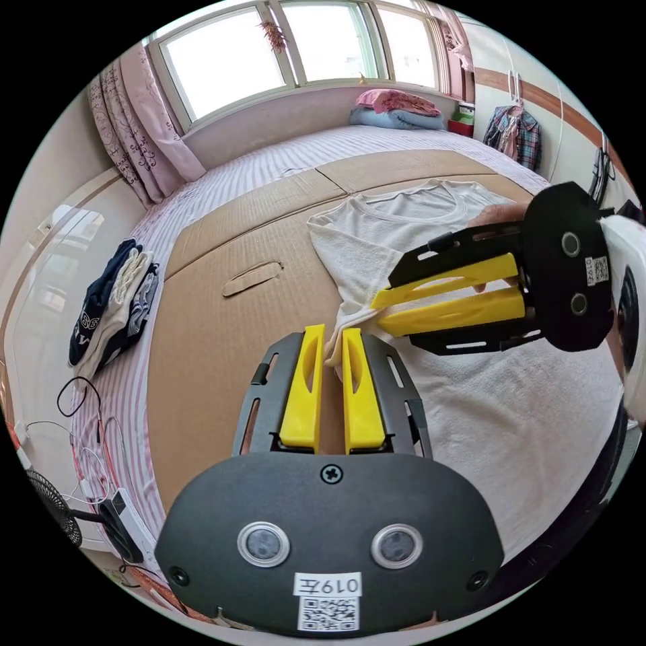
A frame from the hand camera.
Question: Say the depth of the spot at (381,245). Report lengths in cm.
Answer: 29.5

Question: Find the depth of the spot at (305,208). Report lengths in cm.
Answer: 43.4

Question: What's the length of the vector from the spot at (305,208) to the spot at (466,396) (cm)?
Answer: 51.5

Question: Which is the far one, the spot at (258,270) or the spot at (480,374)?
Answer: spot at (258,270)

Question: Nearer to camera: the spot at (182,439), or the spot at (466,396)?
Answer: spot at (466,396)

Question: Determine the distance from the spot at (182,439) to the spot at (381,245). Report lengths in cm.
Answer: 45.7

